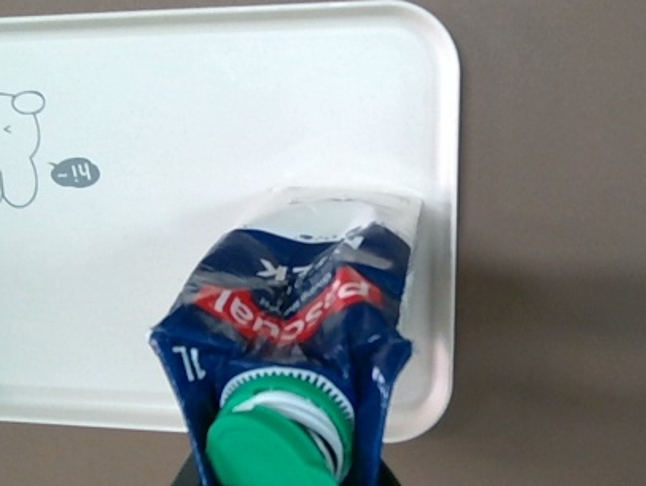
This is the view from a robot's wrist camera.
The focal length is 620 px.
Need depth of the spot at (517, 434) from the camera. ~32 centimetres.
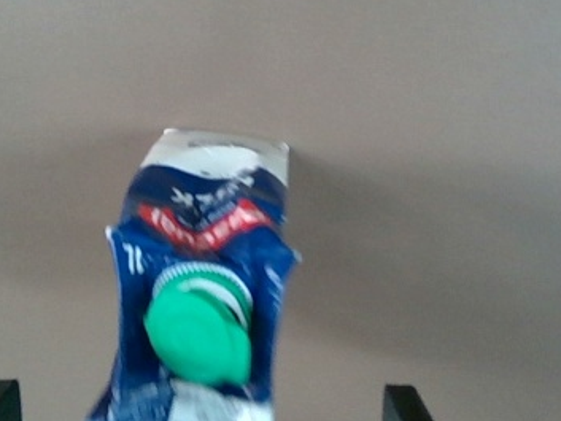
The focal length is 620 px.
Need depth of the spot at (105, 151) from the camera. ~37 centimetres.
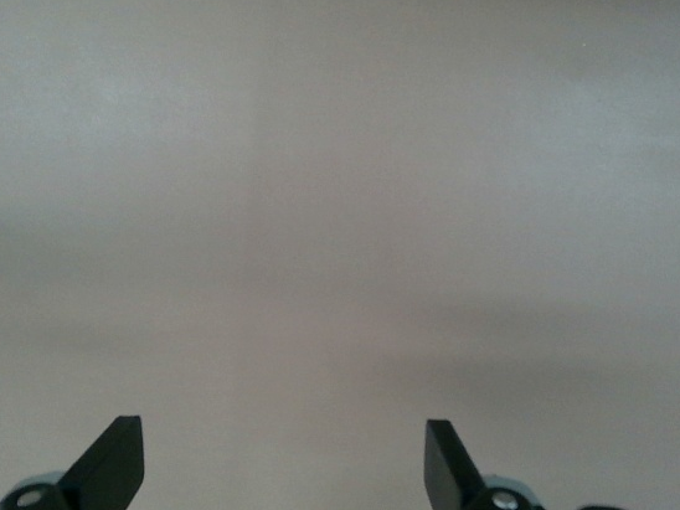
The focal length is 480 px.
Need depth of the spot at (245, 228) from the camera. ~55 centimetres.
